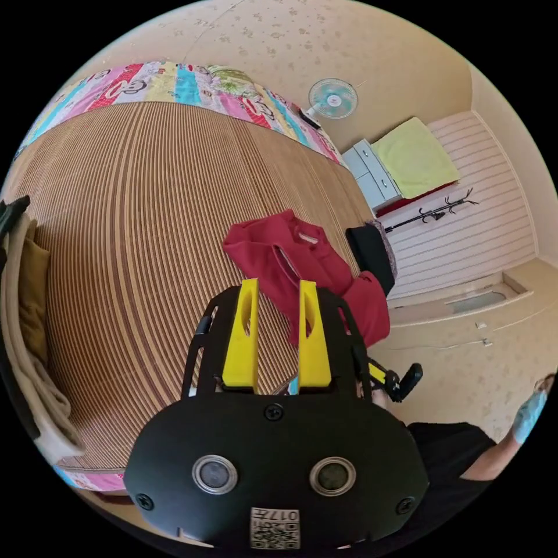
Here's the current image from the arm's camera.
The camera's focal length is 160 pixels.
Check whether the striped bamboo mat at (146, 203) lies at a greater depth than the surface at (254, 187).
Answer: nope
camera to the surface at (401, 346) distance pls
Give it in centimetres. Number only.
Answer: 131.4
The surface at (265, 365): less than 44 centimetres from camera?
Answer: yep
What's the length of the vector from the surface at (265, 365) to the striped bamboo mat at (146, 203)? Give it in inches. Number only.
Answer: 14.6
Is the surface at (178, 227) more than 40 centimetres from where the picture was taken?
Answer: nope
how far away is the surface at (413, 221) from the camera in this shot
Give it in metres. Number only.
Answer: 1.850
